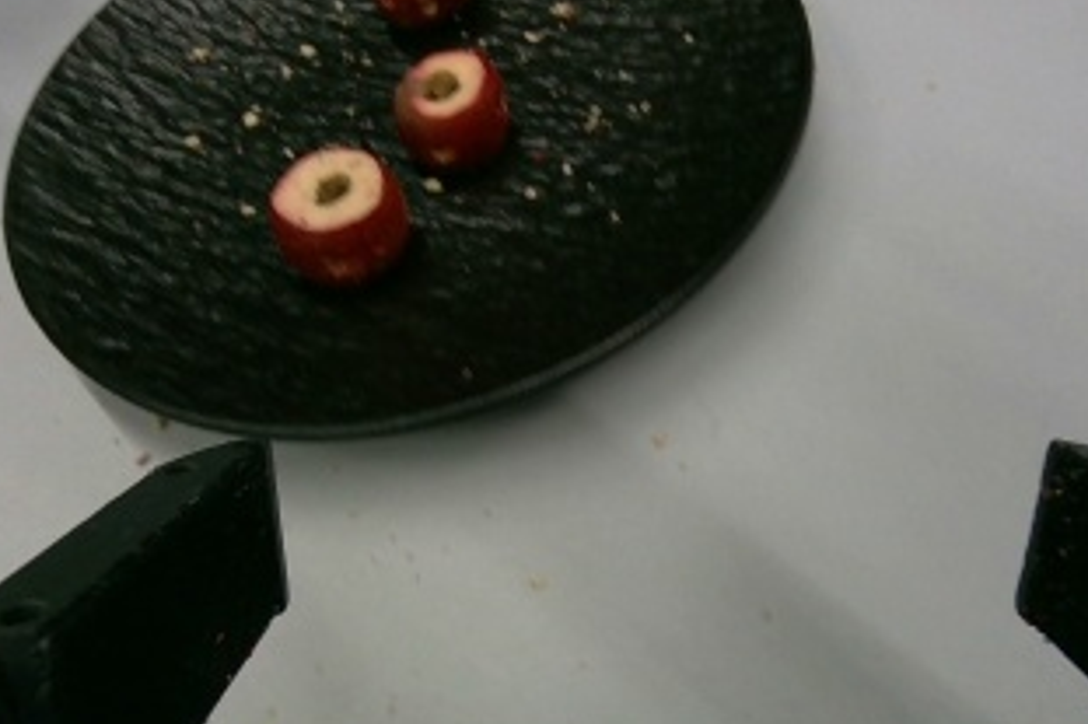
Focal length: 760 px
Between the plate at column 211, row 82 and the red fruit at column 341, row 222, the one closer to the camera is the red fruit.
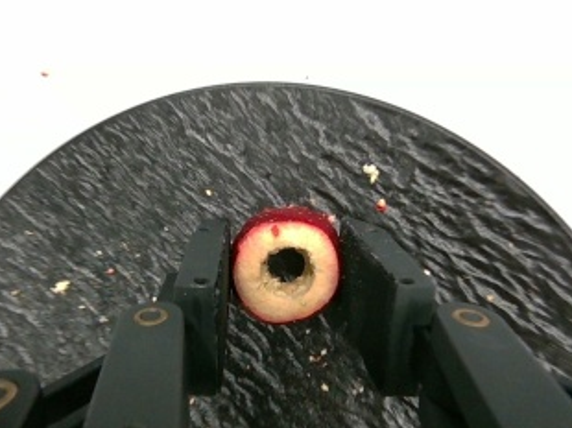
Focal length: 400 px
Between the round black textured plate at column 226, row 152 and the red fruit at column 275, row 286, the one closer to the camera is the red fruit.
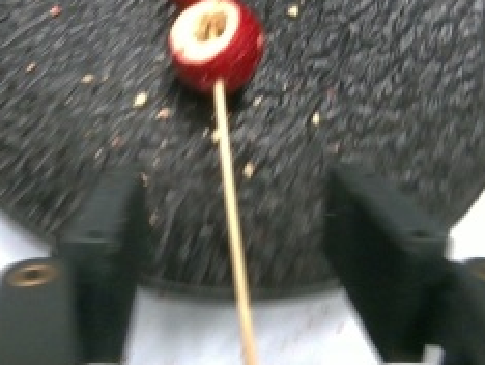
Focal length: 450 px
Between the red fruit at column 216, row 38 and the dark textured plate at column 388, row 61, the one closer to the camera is the red fruit.
